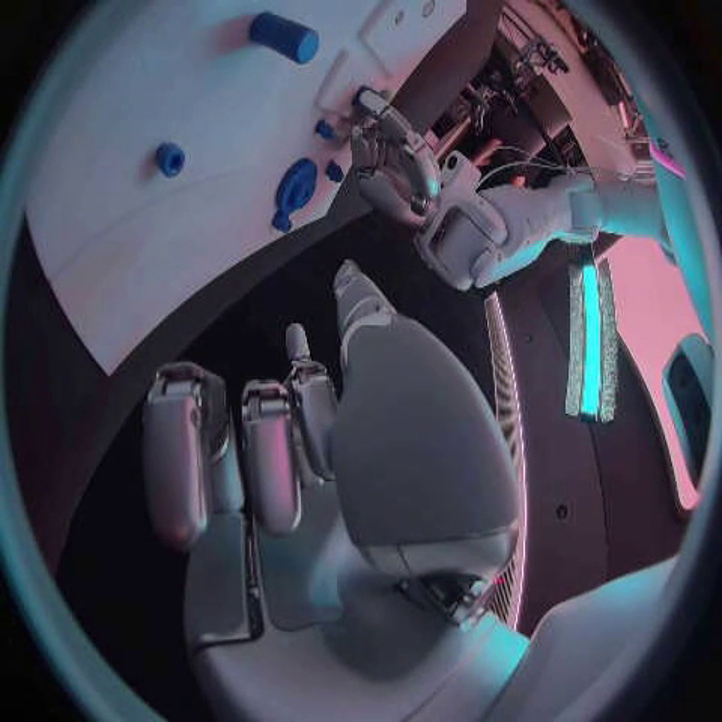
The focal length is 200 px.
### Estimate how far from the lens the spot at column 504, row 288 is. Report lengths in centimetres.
196.2 cm

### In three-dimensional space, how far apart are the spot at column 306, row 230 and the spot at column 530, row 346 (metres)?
1.889 m

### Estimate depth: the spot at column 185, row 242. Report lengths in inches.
4.7 in

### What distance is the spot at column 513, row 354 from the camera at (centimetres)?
148.9 cm

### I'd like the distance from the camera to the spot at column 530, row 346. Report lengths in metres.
1.365 m

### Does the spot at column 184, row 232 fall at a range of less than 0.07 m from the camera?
no

